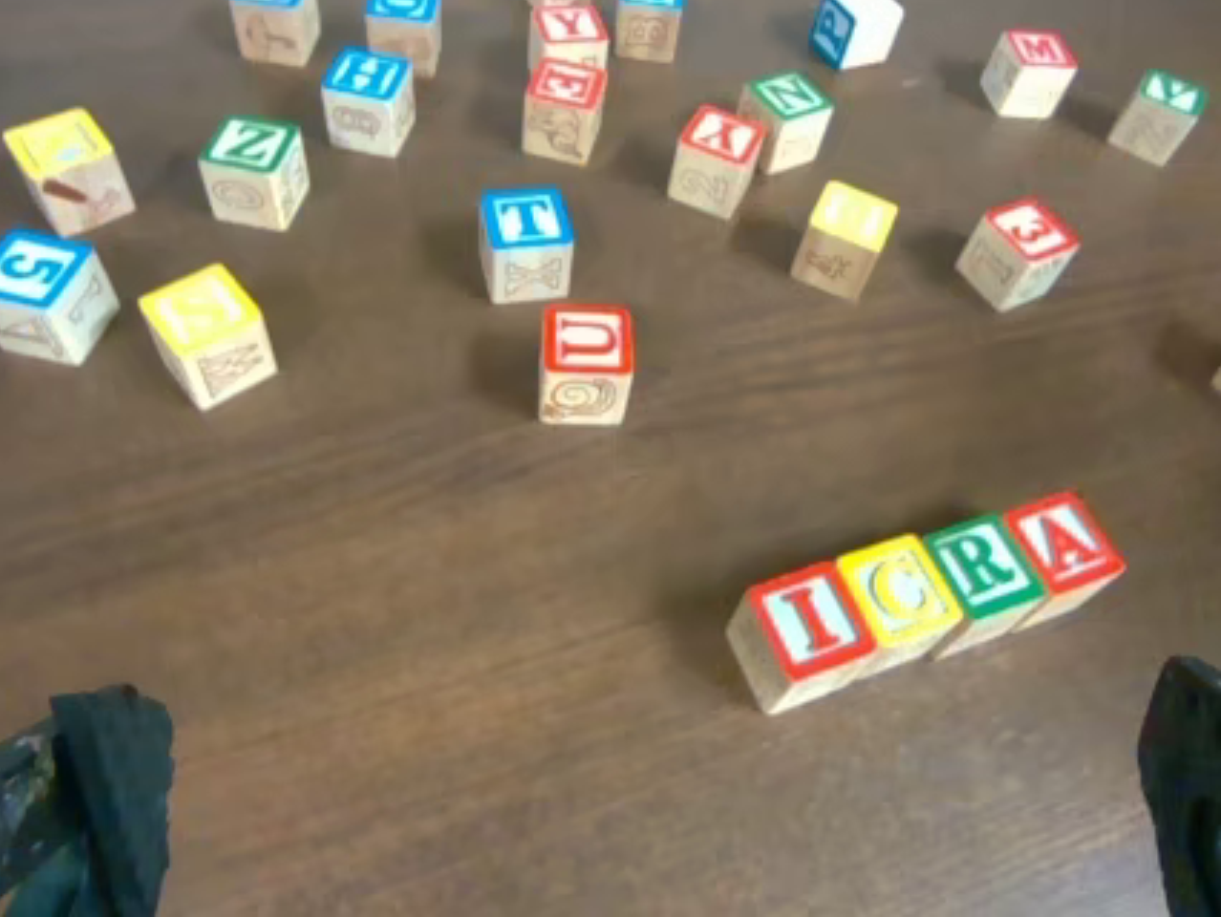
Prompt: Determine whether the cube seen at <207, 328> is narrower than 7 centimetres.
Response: yes

